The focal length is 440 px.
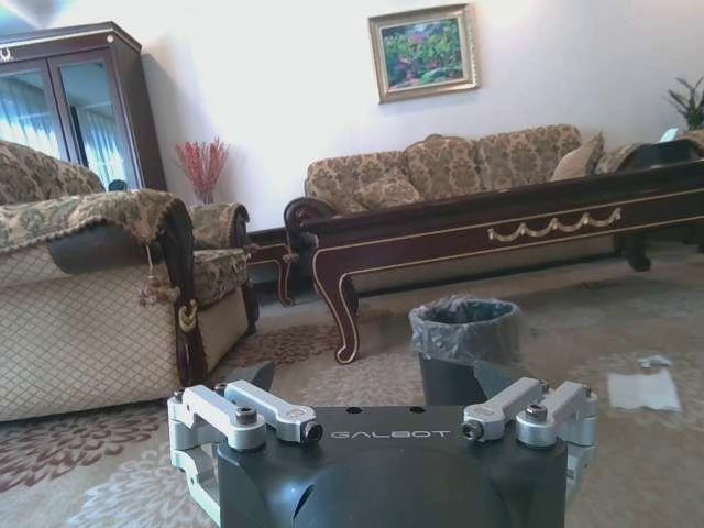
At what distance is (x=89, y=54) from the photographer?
293.9 cm

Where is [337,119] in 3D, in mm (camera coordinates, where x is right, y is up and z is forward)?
(-131, 1186, 3415)

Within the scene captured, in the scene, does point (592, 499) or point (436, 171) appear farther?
point (436, 171)

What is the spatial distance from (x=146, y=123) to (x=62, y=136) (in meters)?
0.565

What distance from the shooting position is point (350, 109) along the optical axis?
3.408 meters

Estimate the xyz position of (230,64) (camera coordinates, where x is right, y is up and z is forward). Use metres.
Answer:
(-0.960, 1.600, 3.357)

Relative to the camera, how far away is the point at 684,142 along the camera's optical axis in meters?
1.572

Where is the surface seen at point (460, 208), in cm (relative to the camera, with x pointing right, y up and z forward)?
(35.1, 20.2, 142.9)

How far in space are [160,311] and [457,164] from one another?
2482 millimetres

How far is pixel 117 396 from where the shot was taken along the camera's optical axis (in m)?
1.276

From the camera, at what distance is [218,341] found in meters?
1.619

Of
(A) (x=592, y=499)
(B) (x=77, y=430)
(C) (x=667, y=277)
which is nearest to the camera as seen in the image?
(A) (x=592, y=499)

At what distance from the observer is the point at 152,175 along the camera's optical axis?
3227 mm

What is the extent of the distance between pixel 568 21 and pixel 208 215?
317.4cm

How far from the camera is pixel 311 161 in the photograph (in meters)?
3.452

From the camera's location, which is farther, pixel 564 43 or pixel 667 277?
pixel 564 43

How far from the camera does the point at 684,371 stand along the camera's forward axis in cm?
104.3

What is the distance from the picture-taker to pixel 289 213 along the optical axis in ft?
8.493

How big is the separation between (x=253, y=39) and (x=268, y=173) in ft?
3.379

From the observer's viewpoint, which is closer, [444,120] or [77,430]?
[77,430]

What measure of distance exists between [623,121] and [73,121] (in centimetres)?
413.7

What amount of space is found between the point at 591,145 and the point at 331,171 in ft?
5.644

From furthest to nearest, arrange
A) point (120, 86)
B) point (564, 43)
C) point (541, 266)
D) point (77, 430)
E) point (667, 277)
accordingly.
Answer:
point (564, 43) → point (120, 86) → point (541, 266) → point (667, 277) → point (77, 430)
